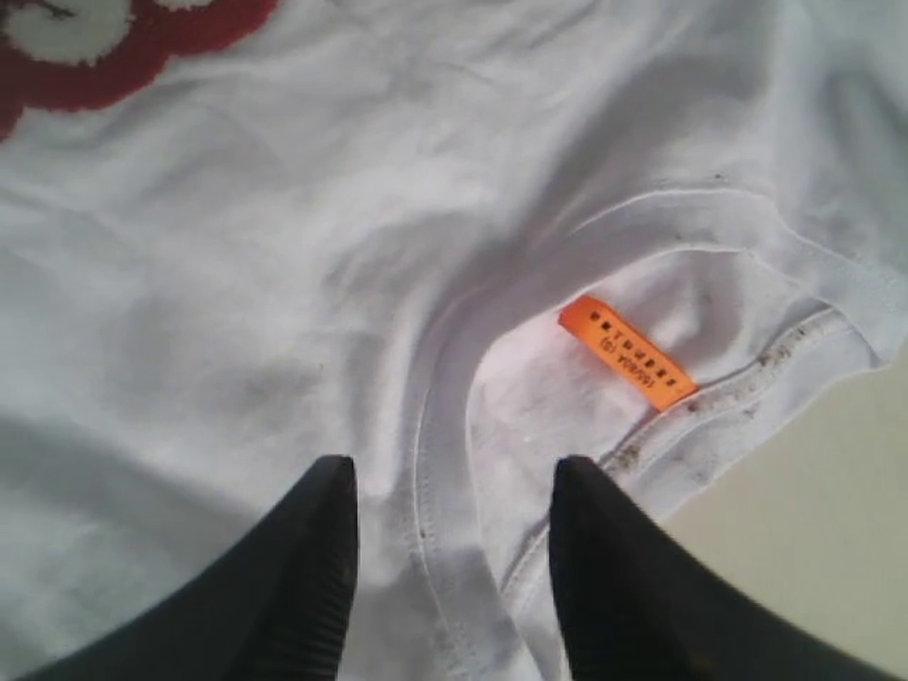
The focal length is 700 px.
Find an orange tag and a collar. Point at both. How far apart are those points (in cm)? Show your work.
Orange tag: at (623, 352), depth ≈ 20.8 cm
Collar: at (439, 412), depth ≈ 19.6 cm
Offset in the image plane ≈ 5.7 cm
Depth offset = 20.8 - 19.6 = 1.2 cm
Total distance = √(offset in the image plane² + depth offset²) = √(5.7² + 1.2²) = 5.8 cm
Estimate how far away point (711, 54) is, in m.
0.219
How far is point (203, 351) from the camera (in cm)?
18.4
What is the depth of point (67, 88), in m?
0.174
